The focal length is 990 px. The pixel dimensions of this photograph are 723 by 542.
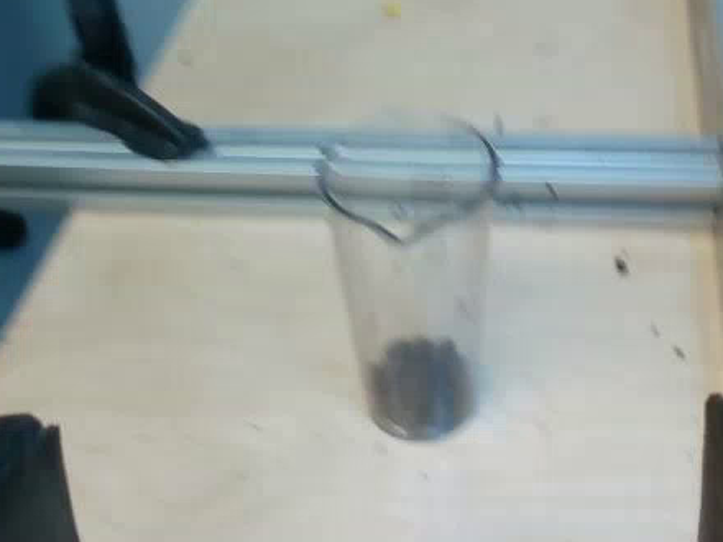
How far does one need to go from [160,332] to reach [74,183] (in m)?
0.09

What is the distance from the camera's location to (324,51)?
531 mm

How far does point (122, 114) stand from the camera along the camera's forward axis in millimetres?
433

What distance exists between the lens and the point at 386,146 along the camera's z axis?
308 millimetres

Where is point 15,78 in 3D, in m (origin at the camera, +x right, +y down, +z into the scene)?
(-0.499, -0.279, 1.444)

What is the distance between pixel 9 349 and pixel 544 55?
29.7cm

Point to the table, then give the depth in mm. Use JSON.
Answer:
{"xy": [235, 36], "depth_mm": 549}

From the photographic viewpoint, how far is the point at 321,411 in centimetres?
36.6

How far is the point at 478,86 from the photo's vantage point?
1.635ft

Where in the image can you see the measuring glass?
(411, 307)

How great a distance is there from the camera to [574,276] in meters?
0.40

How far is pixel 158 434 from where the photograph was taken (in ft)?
1.20

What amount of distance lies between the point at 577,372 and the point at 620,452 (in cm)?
3.7

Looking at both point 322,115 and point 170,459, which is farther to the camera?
point 322,115

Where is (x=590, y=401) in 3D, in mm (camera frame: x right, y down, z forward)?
(82, 47, 359)

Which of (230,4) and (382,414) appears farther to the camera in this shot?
(230,4)

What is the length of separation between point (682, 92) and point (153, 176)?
0.25 meters

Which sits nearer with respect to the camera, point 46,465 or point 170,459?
point 46,465

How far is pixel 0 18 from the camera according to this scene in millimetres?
1373
